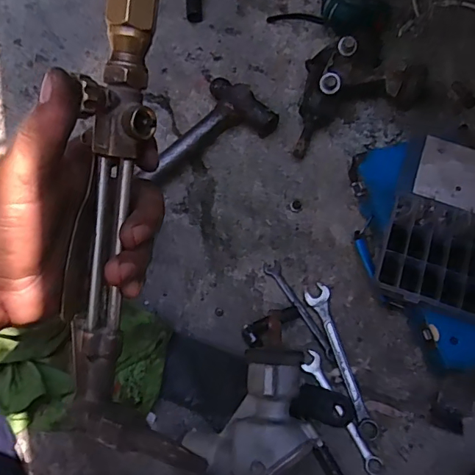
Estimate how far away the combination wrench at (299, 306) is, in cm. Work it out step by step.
Edges: (264, 264), (334, 360)
Real span parallel to the image plane ≈ 16.4 cm
Span in pixels = sqrt((334 - 264)^2 + (360 - 264)^2) = 119 px
Focal length ≈ 470 px
Distance from the camera = focal length * real span / span in pixels = 470 * 16.4 / 119 = 64.8 cm
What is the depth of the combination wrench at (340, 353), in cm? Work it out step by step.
Edges: (317, 286), (378, 432)
Real span parallel to the image plane ≈ 20.7 cm
Span in pixels = sqrt((378 - 317)^2 + (432 - 286)^2) = 158 px
Distance from the camera = focal length * real span / span in pixels = 470 * 20.7 / 158 = 61.6 cm
